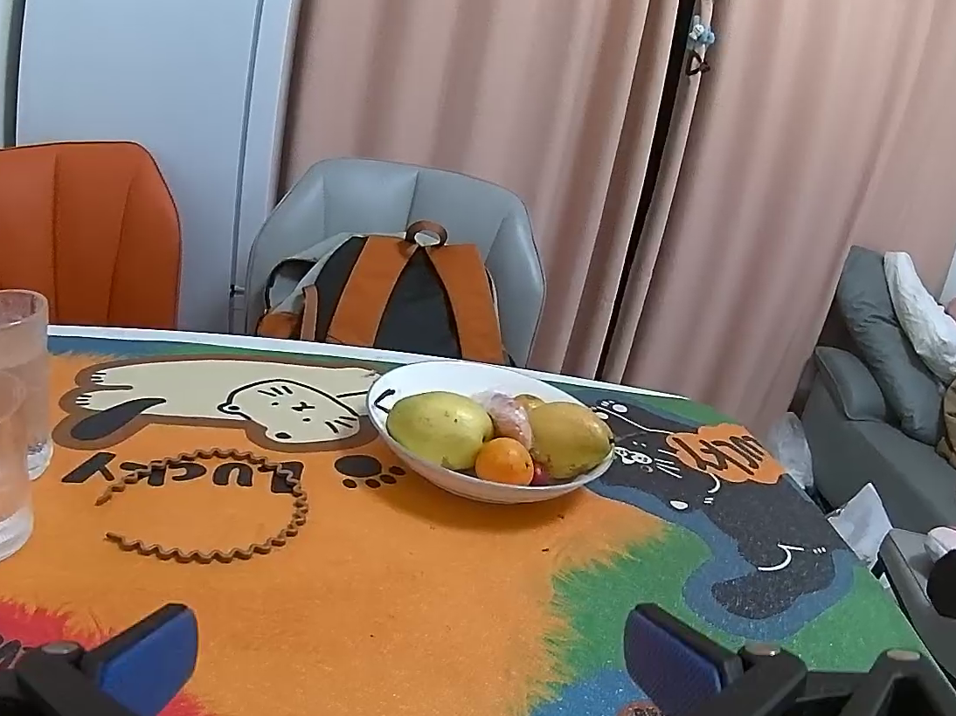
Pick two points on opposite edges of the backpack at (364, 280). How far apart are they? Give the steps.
Physical span ≈ 33.9 cm
Edge pixels: (274, 270), (495, 296)
Span in pixels = √((495 - 274)² + (296 - 270)²) = 223 px
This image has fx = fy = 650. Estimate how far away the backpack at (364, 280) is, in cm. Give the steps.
Depth = focal length · physical span / span in pixels = 650 · 33.9 / 223 = 98.8 cm
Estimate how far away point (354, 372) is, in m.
0.652
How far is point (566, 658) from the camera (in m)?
0.367
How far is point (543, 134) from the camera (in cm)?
154.6
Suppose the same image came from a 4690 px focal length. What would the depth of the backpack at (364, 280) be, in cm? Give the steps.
Depth = focal length · physical span / span in pixels = 4690 · 33.9 / 223 = 713.0 cm
